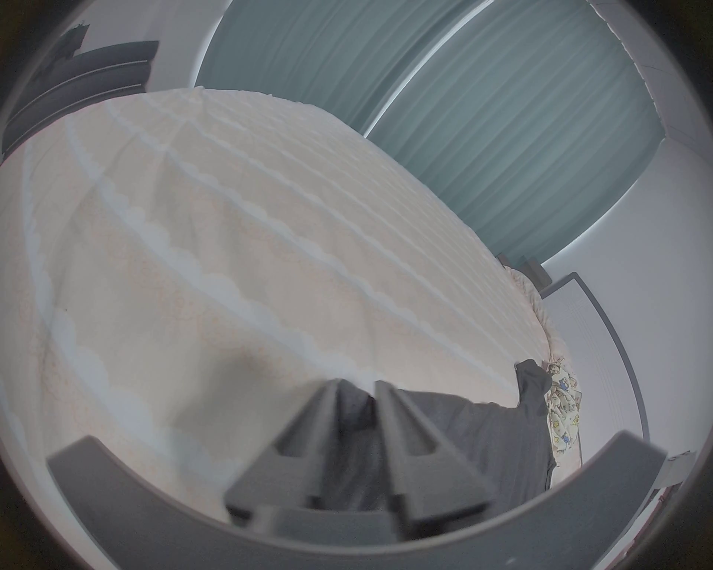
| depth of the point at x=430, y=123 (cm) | 91.9 |
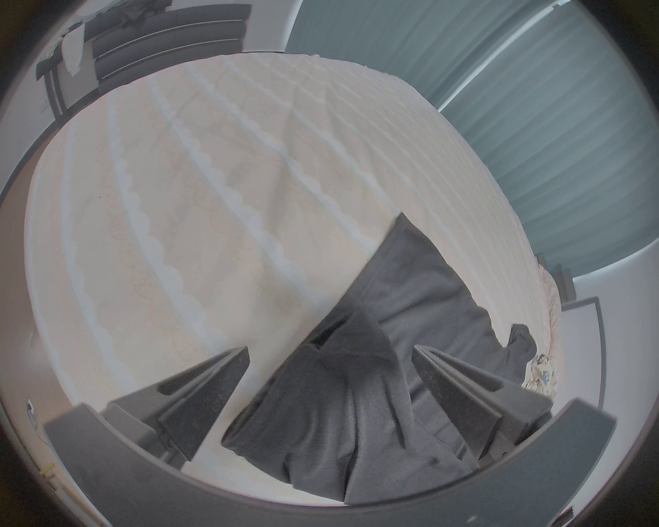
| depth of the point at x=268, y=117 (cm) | 18.4 |
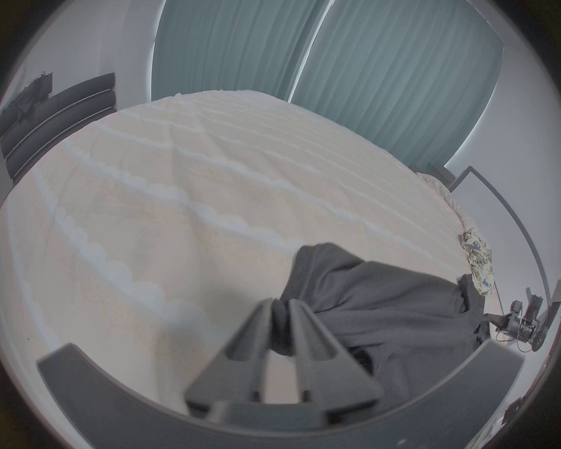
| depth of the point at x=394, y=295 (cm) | 11.3 |
